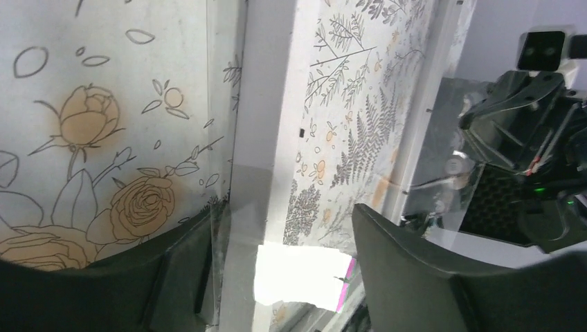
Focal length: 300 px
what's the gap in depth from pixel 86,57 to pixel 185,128 about 0.035 m
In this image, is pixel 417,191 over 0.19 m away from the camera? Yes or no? yes
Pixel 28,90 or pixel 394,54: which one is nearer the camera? pixel 28,90
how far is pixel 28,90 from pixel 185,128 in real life about 0.050 m
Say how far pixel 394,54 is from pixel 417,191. about 0.255 m
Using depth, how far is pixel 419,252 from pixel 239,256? about 0.100 m
